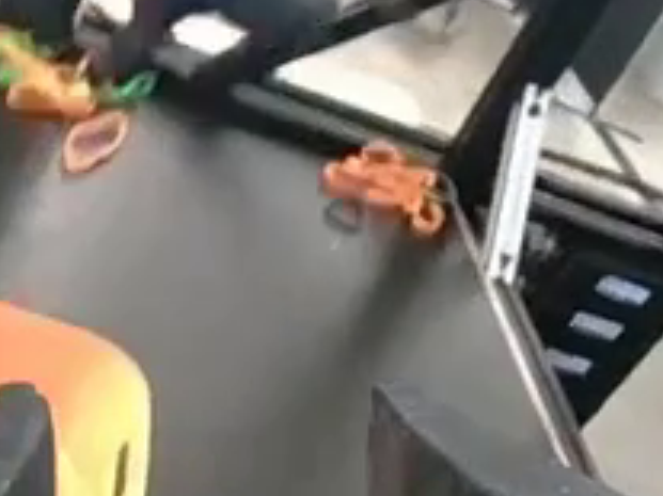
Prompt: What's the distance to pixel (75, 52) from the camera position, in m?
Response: About 0.722 m

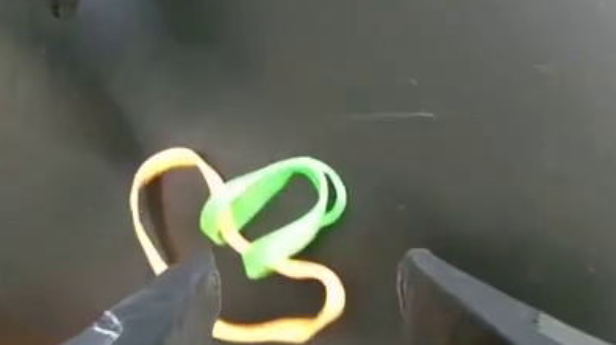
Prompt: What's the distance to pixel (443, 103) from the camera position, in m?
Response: About 0.147 m

